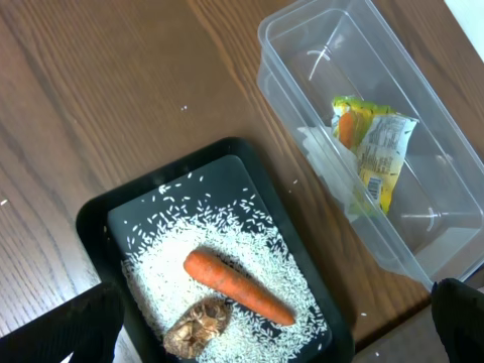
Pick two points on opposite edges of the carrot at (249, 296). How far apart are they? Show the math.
Physical size ≈ 13.3 cm
Endpoints: (187, 256), (290, 324)
Apparent size = √((290 - 187)² + (324 - 256)²) = 123 px
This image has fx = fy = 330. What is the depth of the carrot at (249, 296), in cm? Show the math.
Distance from the camera = focal length · physical size / apparent size = 330 · 13.3 / 123 = 35.7 cm
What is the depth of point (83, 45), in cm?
37.0
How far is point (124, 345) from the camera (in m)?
0.328
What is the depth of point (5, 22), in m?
0.356
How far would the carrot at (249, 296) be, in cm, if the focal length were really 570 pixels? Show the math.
Distance from the camera = focal length · physical size / apparent size = 570 · 13.3 / 123 = 61.6 cm
